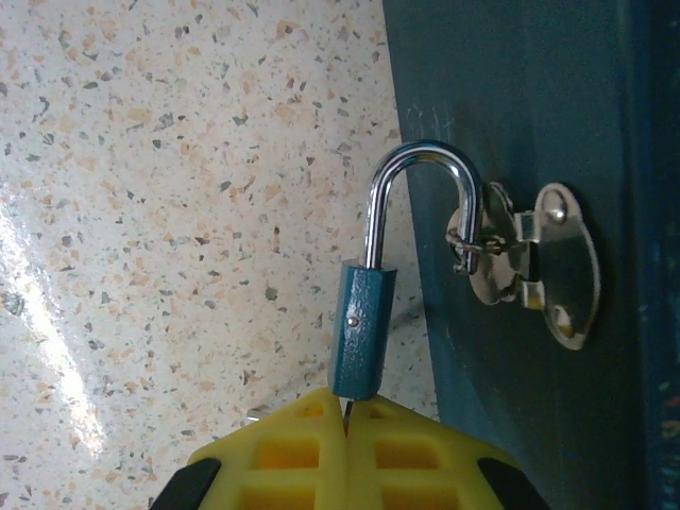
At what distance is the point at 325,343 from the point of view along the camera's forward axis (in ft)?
0.388

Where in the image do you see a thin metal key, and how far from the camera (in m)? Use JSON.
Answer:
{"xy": [345, 404], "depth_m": 0.084}

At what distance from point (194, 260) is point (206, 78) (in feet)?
0.151

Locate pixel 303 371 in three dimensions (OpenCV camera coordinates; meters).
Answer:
(-0.011, 0.032, 0.118)

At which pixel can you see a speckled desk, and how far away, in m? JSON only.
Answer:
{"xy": [160, 213], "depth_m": 0.105}

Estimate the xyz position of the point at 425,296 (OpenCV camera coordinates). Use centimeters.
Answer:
(2.4, 1.1, 11.9)

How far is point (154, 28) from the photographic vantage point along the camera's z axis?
0.099 metres

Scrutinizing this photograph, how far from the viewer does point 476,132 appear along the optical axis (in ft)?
0.246

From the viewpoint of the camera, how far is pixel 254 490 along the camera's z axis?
0.195 feet

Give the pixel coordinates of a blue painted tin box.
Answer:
[531, 106]

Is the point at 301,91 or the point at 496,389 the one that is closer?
the point at 496,389

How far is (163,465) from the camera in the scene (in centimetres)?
11.4

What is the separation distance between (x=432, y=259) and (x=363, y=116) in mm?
42

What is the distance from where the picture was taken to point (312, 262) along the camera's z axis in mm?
114

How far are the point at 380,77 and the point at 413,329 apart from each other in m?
0.071

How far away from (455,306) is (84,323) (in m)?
0.093

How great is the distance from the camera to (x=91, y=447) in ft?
0.359

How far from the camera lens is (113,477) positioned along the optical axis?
112 mm

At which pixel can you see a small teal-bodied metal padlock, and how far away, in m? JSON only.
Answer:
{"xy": [361, 333], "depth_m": 0.076}
